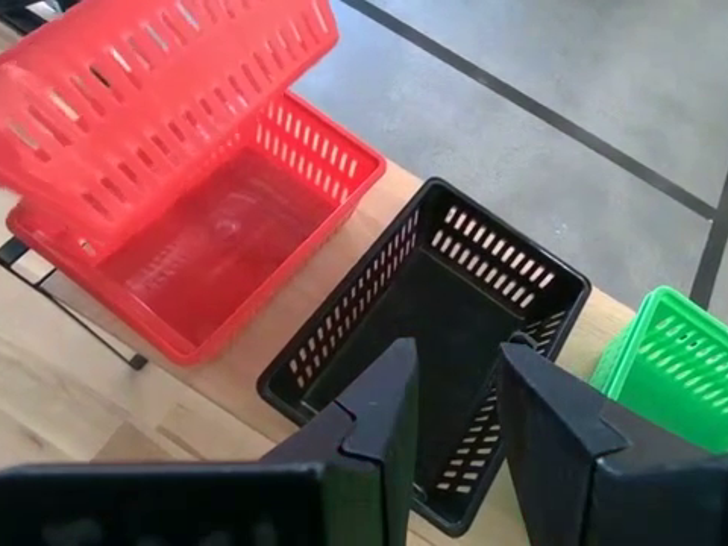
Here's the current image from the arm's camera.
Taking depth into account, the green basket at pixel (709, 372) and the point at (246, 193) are 31.2 cm apart.
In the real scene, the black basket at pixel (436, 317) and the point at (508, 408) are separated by 21.9 cm, point to point.
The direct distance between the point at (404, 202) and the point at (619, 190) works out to 116.7 cm.
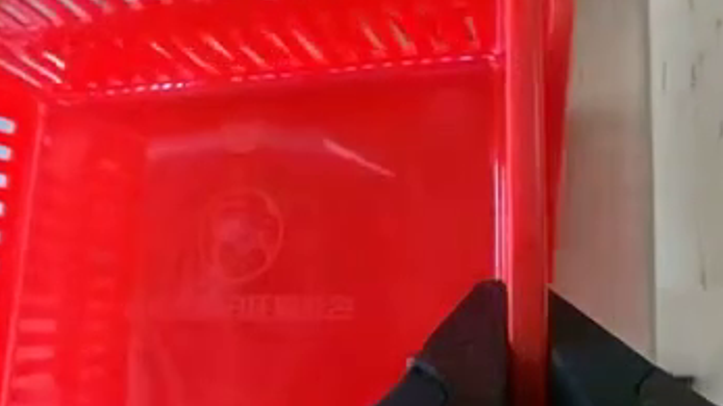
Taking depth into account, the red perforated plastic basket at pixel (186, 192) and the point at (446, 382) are 16.3 cm apart.
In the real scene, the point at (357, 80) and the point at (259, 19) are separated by 3.4 cm, point to point.
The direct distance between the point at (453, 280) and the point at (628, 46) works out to 20.7 cm.
